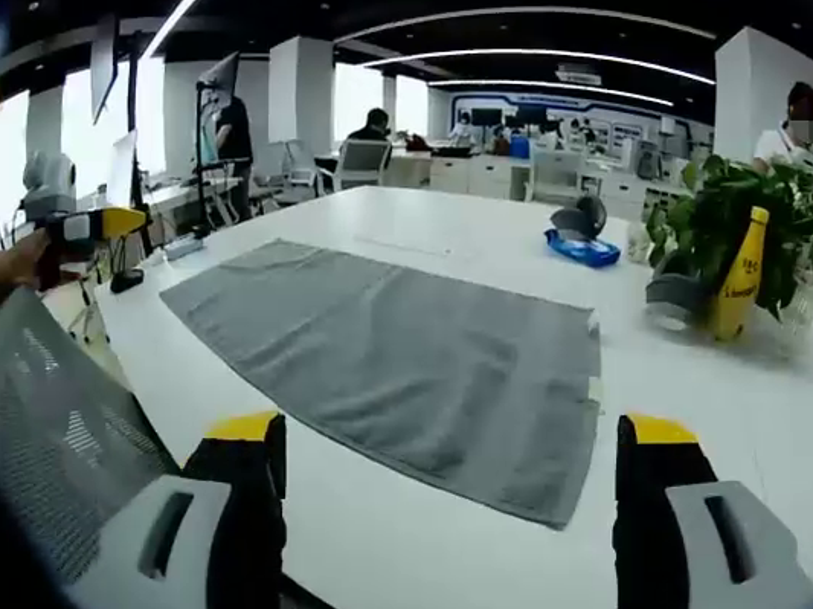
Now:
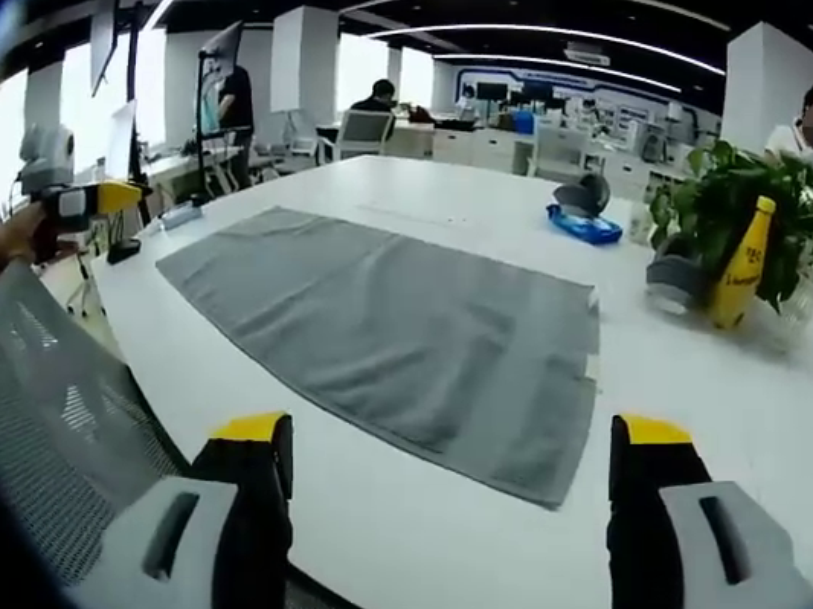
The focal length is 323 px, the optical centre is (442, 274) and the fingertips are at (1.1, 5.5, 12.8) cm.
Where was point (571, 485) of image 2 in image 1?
[577, 506]
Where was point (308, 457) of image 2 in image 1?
[314, 482]
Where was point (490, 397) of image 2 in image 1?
[494, 423]
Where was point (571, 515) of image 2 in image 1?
[576, 534]
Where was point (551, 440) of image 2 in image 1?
[555, 462]
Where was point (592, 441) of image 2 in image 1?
[596, 461]
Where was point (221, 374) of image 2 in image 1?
[229, 406]
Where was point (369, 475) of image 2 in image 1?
[377, 501]
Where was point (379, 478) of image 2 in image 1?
[386, 503]
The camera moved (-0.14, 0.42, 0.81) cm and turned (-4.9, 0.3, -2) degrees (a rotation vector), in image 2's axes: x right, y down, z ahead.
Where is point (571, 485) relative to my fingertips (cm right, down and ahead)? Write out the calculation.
Same point in image 1: (577, 506)
Lens distortion: too large to triangulate
Depth ≈ 19.0 cm
Right of the camera ≈ 9.7 cm
Down from the camera ≈ 15.9 cm
Offset = (right, down, depth) - fingertips = (9.7, 15.9, 19.0) - (1.1, 5.5, 12.8) = (8.6, 10.4, 6.2) cm
Between the fingers? no
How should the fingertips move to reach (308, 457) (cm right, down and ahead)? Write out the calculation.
Same point in image 1: (314, 482)
Lens distortion: too large to triangulate
Depth ≈ 20.2 cm
Right of the camera ≈ -10.2 cm
Down from the camera ≈ 14.0 cm
Offset = (right, down, depth) - fingertips = (-10.2, 14.0, 20.2) - (1.1, 5.5, 12.8) = (-11.3, 8.5, 7.4) cm
Between the fingers? no
